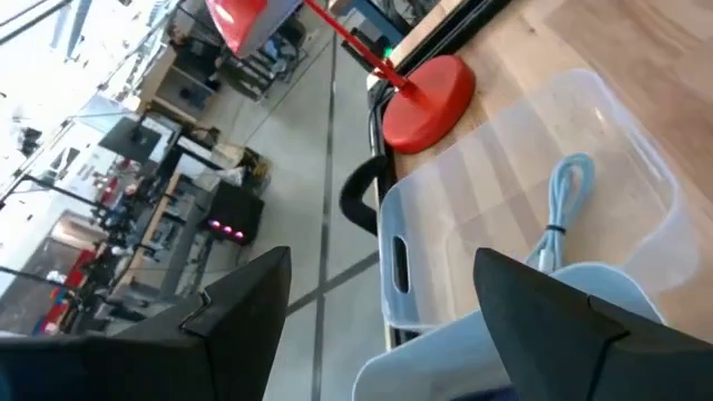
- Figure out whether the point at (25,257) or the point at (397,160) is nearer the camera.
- the point at (397,160)
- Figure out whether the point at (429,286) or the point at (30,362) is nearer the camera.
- the point at (30,362)
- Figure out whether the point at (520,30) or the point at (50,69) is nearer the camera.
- the point at (520,30)
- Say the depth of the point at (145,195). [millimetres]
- approximately 3628 millimetres
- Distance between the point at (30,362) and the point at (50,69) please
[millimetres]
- approximately 5450 millimetres
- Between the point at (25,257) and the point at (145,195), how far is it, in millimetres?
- approximately 1171 millimetres
